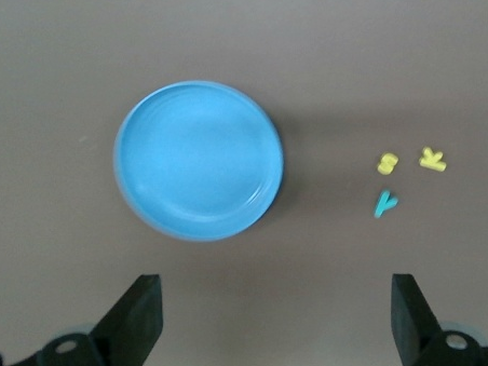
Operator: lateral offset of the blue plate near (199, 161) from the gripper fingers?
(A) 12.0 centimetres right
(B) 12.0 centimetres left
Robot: B
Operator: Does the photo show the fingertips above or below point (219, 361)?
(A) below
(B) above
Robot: B
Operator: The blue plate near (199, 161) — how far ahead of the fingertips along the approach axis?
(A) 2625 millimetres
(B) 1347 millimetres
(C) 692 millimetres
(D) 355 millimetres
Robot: D
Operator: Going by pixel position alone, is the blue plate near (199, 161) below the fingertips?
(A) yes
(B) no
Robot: B
